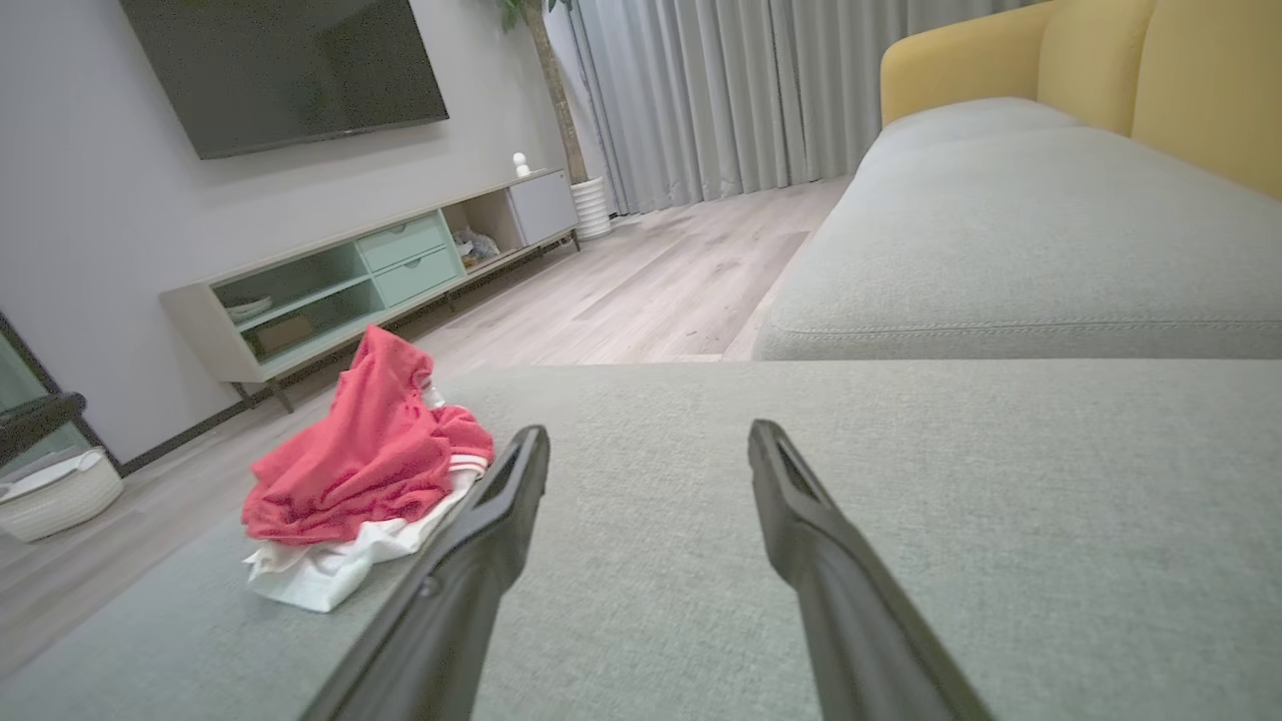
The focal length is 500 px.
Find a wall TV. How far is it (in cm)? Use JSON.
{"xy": [290, 69], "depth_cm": 190.8}
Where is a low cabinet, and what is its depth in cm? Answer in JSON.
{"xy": [332, 290], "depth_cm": 189.9}
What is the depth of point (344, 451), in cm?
31.7
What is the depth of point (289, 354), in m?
1.844
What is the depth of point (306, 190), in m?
2.069
